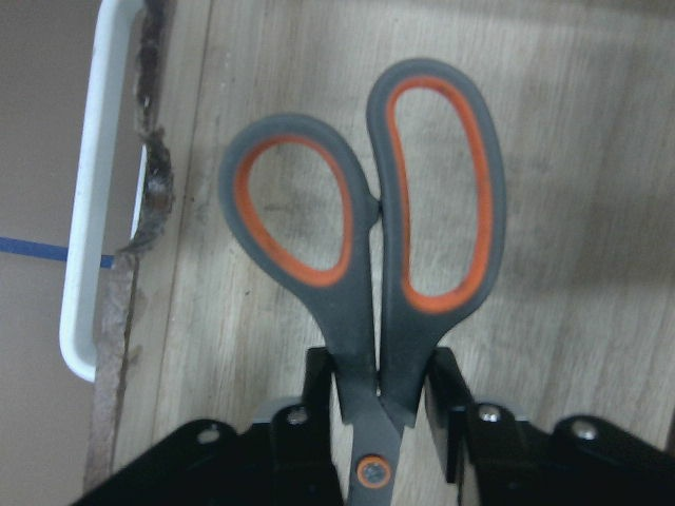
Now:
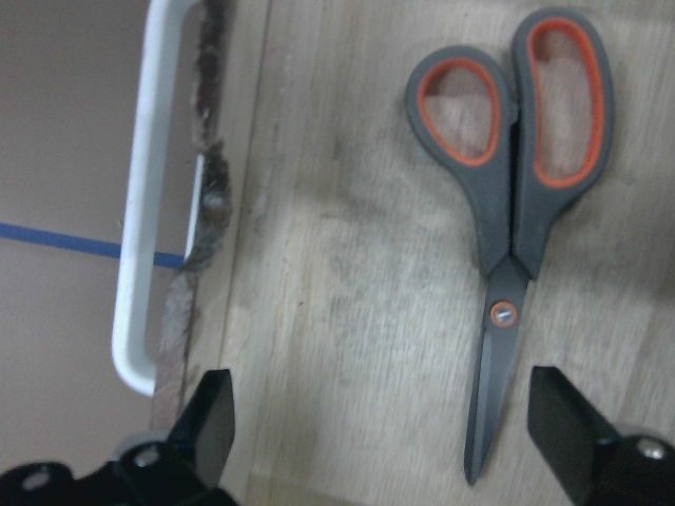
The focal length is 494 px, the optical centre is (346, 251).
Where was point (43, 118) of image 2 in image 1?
[3, 126]
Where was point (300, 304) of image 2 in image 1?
[246, 293]
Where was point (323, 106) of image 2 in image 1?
[266, 105]
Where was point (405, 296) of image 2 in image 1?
hidden
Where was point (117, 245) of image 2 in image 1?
hidden
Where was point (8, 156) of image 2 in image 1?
out of view
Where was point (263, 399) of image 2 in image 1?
[211, 388]
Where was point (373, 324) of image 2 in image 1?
hidden
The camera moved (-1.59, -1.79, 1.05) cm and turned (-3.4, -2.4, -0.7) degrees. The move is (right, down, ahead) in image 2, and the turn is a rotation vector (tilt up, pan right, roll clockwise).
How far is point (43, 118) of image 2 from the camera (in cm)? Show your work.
Same point in image 1: (3, 126)
Lens distortion: small
Without the rotation = (3, 126) rotated by (3.4, 2.4, 0.7) degrees = (29, 94)
Disparity in y = 94 - 118 = -24 px
Pixels from centre = 94 - 251 = -157 px
Depth = (focal length * move down - pixels from centre * move ahead) / disparity = (494 * (-1.79) - (-157) * 1.05) / (-24) = (-884.26 - (-164.85)) / (-24) = -719.41 / (-24) = 30.0 cm
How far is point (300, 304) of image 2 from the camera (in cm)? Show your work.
Same point in image 1: (246, 293)
Lens distortion: small
Without the rotation = (246, 293) rotated by (3.4, 2.4, 0.7) degrees = (267, 262)
Disparity in y = 262 - 304 = -42 px
Pixels from centre = 262 - 251 = 11 px
Depth = (focal length * move down - pixels from centre * move ahead) / disparity = (494 * (-1.79) - 11 * 1.05) / (-42) = (-884.26 - 11.55) / (-42) = -895.81 / (-42) = 21.3 cm
